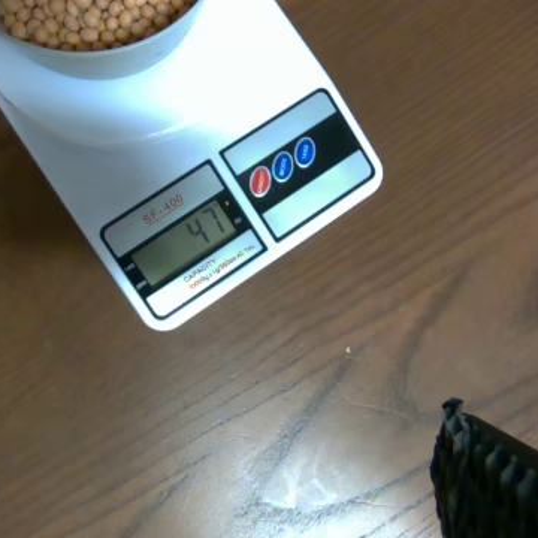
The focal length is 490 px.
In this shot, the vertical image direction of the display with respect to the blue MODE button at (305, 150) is down.
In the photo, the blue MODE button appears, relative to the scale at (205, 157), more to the right.
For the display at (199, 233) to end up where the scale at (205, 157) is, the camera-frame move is 0.3 cm right, 3.9 cm up and 0.0 cm back.
